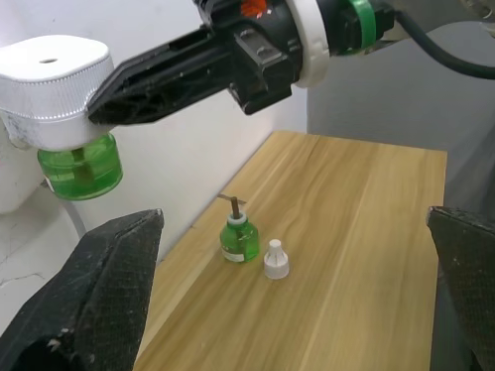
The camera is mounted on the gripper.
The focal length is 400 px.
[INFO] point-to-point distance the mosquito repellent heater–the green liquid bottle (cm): 5.0
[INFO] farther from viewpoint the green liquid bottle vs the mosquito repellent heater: green liquid bottle
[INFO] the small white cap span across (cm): 2.6
